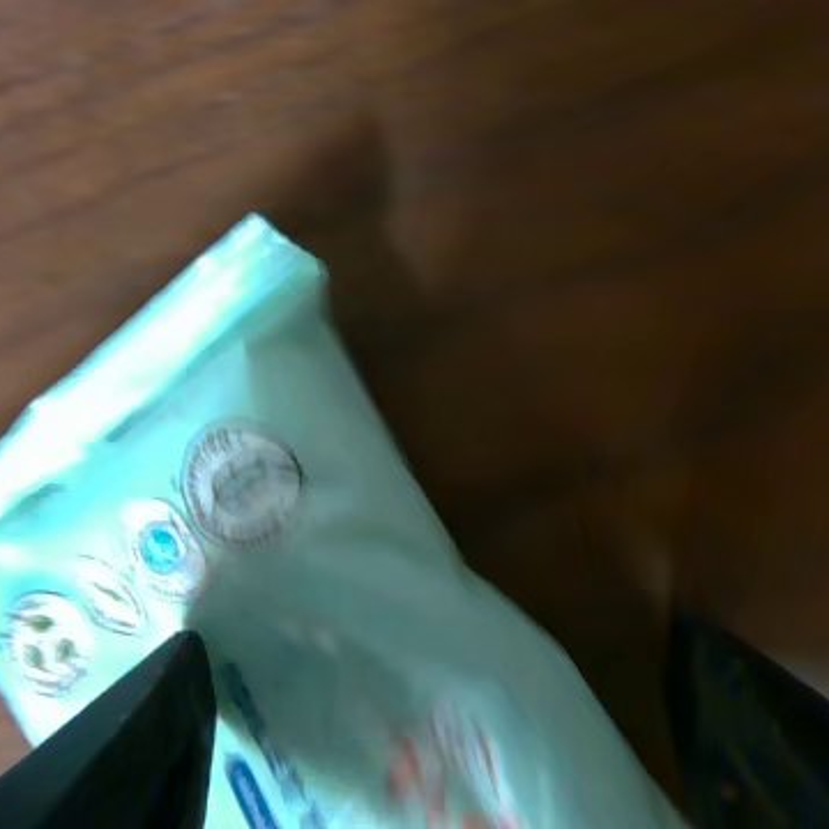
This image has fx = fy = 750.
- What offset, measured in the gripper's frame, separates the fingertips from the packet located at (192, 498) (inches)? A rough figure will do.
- 1 in left, 1 in up, 0 in forward
